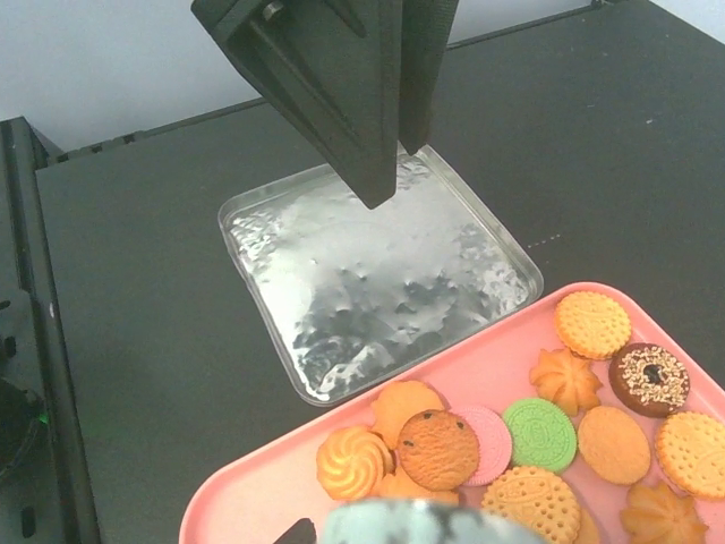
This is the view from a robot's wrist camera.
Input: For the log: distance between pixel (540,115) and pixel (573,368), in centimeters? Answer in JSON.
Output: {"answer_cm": 27.1}
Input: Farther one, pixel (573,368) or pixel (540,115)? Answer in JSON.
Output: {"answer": "pixel (540,115)"}
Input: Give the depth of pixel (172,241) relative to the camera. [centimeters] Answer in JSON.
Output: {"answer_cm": 37.1}
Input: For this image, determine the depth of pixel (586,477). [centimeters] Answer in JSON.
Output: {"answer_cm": 26.4}
